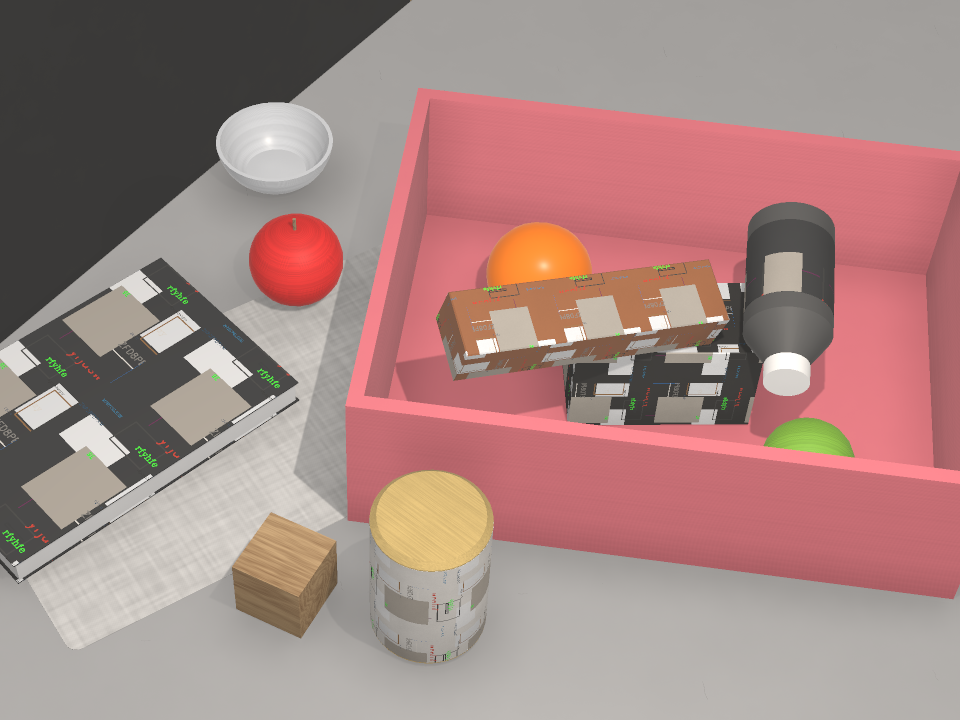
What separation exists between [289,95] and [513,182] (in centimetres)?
72.2

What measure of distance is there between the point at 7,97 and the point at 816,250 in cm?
78.0

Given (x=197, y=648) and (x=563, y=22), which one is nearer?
(x=197, y=648)

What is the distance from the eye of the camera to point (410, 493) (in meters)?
1.102

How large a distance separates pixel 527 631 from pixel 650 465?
0.445 feet

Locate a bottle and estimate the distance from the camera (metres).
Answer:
(789, 292), 1.187 metres

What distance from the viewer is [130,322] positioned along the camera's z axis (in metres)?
1.301

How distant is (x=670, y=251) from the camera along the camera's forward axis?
4.570 ft

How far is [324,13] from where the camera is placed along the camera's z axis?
2.015 m

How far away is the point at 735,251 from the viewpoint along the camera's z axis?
4.577ft

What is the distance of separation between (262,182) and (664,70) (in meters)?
0.368

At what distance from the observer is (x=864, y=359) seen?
52.36 inches

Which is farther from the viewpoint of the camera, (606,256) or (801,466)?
(606,256)

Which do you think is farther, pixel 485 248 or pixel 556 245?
pixel 485 248

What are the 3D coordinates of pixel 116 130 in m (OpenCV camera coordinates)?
(-0.353, -0.223, 1.791)

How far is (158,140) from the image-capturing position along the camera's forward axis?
6.103 feet

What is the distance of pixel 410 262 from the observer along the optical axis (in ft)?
4.353

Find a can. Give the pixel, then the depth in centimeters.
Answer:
[429,565], 107.1 centimeters

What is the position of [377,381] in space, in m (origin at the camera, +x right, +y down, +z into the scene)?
(-0.067, 0.014, 1.204)
